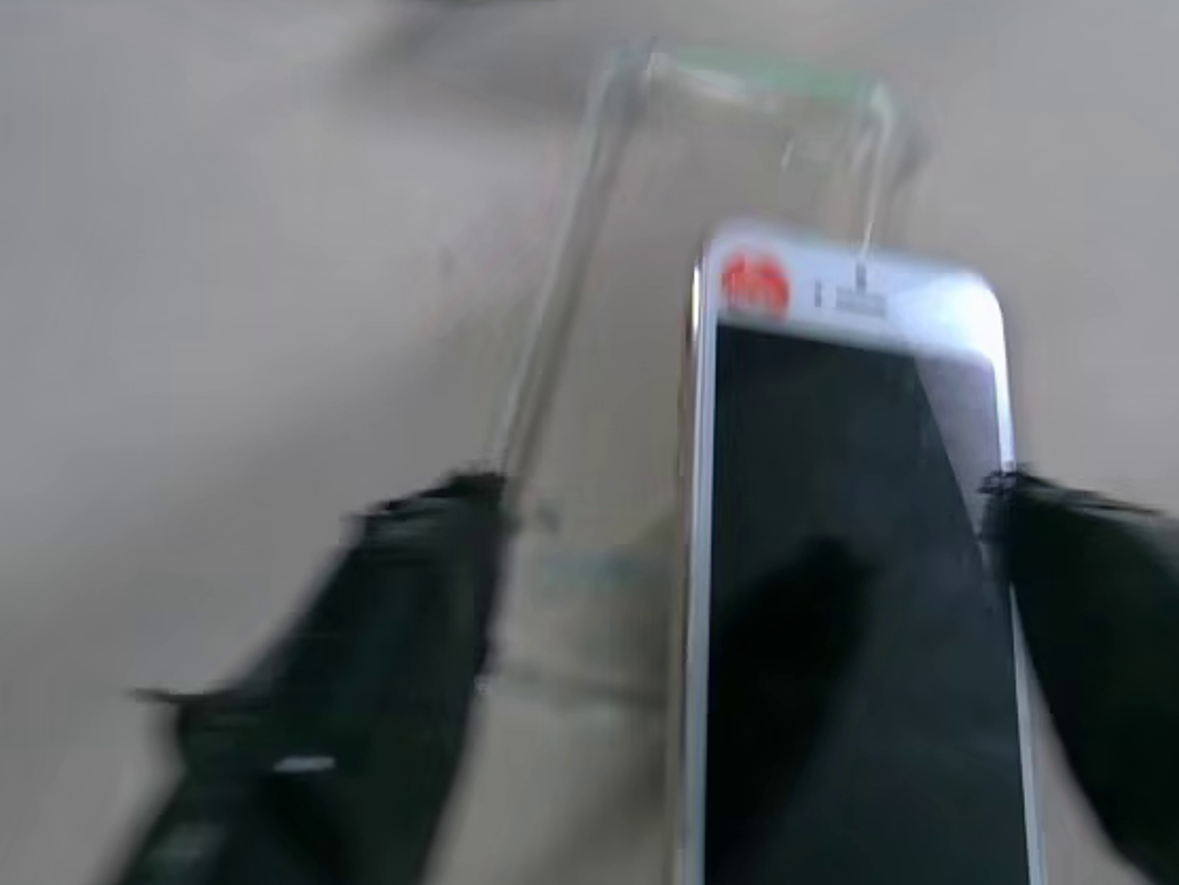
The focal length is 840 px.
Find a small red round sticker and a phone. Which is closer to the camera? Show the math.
Small red round sticker: pixel (754, 282), depth ≈ 12.2 cm
Phone: pixel (854, 765), depth ≈ 10.0 cm
Depths: 10.0 < 12.2
Answer: phone
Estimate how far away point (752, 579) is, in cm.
10.6
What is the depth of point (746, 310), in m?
0.121
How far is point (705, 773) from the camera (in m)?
0.098
